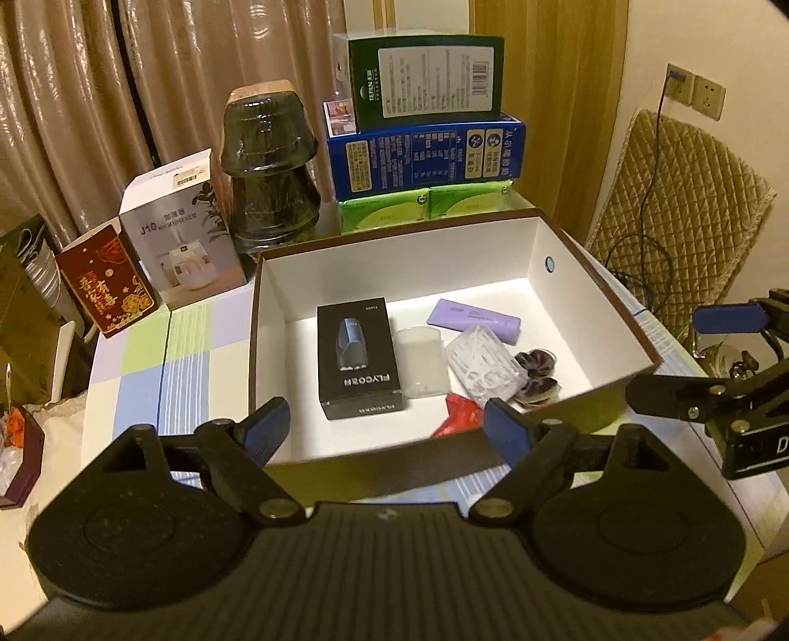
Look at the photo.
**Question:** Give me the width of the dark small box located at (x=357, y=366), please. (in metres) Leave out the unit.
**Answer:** 0.078

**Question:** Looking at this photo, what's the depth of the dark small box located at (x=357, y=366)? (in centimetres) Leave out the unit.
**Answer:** 36.1

